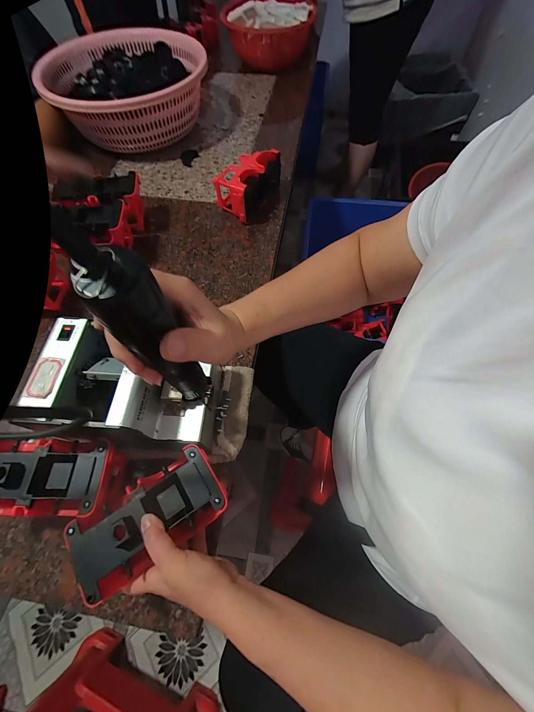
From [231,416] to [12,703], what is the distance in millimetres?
1098

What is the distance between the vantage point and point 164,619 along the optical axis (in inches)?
12.54

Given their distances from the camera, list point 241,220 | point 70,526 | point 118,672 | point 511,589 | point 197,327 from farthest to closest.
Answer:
point 118,672, point 241,220, point 70,526, point 197,327, point 511,589

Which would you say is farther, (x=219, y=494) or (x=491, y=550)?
(x=219, y=494)

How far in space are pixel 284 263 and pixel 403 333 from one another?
3.951ft

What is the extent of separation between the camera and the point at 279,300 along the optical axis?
0.938 ft

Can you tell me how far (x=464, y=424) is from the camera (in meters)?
0.170

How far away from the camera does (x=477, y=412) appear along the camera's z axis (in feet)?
0.545

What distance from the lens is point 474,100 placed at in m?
1.462

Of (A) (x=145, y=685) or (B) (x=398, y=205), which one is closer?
(A) (x=145, y=685)

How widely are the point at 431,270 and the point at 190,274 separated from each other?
1.461 feet

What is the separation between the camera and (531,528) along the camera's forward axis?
0.439 feet

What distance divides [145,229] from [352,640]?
2.346 feet

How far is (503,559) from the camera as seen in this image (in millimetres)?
138

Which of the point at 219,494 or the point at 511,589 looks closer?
the point at 511,589

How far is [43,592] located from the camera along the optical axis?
0.332 m

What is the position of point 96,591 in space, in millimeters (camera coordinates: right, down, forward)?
(-158, 217, 261)

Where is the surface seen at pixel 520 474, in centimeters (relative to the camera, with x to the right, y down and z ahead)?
(12.9, 6.0, 14.4)

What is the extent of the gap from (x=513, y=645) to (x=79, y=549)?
33.5 cm

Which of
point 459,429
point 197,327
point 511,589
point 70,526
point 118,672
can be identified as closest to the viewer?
point 511,589

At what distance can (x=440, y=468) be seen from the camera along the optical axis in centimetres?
17.6

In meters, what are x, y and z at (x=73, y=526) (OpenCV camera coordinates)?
(-0.195, 0.171, 0.285)

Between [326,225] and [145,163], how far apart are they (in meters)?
0.637
